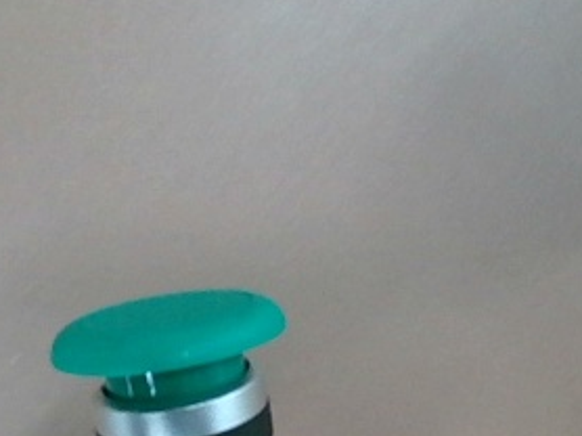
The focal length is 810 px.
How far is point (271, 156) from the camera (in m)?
0.277
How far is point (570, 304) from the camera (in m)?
0.293
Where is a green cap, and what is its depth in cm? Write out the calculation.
Location: (172, 349)
Opposite edges: (59, 370), (284, 330)
Size in the image = sqrt((284 - 59)^2 + (370 - 330)^2) = 229 px
Actual size ≈ 3.7 cm
Distance = focal length * actual size / size in the image = 810 * 3.7 / 229 = 13.1 cm
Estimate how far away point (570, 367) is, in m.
0.298
